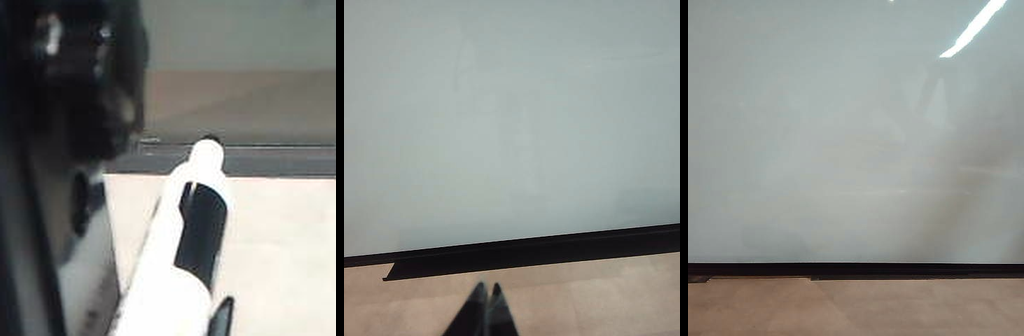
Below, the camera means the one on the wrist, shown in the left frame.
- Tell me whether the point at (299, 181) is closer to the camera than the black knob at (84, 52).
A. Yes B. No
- B.
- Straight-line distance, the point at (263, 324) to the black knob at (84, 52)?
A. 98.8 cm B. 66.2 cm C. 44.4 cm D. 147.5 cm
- D.
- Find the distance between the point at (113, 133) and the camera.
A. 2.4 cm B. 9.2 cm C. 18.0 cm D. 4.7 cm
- B.
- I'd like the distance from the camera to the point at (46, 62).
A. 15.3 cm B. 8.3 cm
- B.
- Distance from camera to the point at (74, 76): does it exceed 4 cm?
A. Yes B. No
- A.
